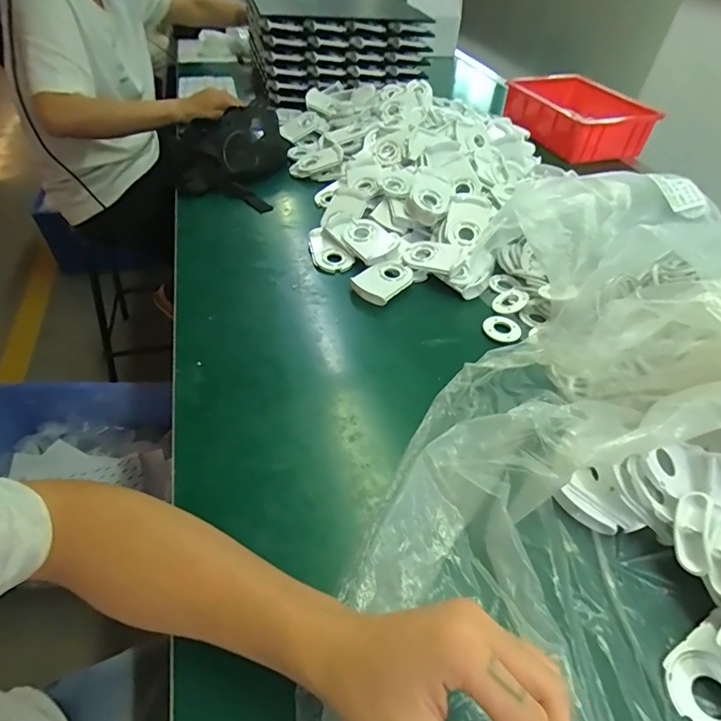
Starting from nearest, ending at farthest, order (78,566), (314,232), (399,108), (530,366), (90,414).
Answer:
1. (78,566)
2. (530,366)
3. (314,232)
4. (399,108)
5. (90,414)

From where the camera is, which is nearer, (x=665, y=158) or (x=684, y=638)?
(x=684, y=638)

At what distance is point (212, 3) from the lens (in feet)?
4.105

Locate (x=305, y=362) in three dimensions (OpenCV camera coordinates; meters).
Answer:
(-0.059, 0.002, 0.492)

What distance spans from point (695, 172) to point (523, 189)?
4.978 ft

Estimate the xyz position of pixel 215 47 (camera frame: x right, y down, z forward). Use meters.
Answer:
(-0.455, -0.980, 1.420)

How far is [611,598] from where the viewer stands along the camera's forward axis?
1.112 feet

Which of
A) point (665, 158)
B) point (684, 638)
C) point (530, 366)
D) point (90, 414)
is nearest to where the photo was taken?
point (684, 638)

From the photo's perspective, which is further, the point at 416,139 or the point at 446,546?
the point at 416,139

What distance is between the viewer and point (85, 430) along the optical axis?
1.213m

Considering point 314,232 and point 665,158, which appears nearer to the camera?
point 314,232

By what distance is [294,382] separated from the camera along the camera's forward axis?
472mm

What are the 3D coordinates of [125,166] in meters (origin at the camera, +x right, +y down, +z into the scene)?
(-0.591, -0.488, 1.141)

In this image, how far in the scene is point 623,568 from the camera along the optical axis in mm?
356

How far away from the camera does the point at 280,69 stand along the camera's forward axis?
3.310 feet

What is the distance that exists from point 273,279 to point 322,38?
701mm

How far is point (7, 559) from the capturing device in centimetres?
26.8

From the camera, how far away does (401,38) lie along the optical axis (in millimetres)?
1011

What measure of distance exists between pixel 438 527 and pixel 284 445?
0.156 meters

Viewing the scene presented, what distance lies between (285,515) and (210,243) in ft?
1.339

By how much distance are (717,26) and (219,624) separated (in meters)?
1.870

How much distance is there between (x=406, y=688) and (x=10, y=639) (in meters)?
1.088

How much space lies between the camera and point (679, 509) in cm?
34.7
